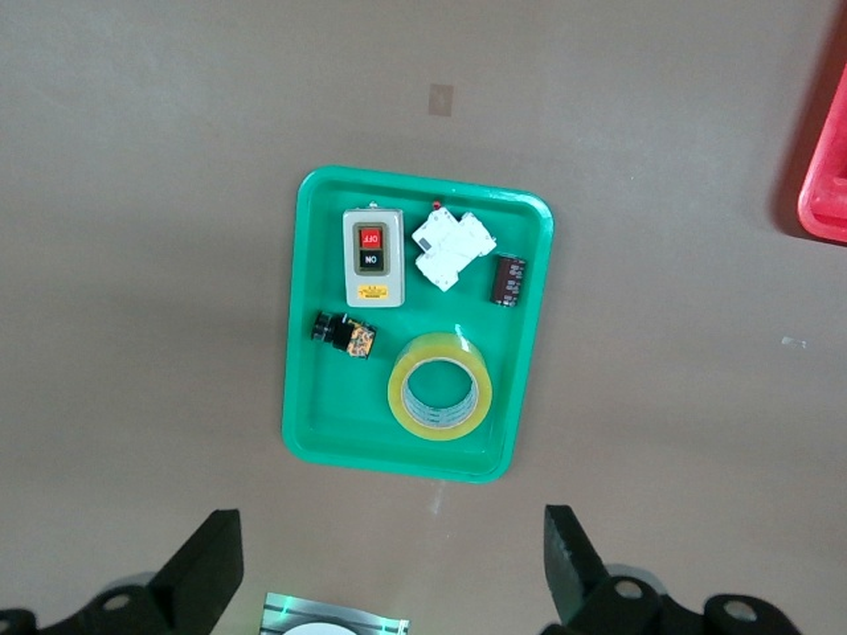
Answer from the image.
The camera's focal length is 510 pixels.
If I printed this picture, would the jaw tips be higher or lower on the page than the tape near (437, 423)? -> Lower.
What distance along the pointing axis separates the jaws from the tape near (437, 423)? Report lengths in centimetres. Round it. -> About 40cm.
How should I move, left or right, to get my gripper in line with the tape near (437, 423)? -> Right.
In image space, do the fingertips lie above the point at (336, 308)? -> No.
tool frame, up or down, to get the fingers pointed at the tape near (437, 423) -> Down.
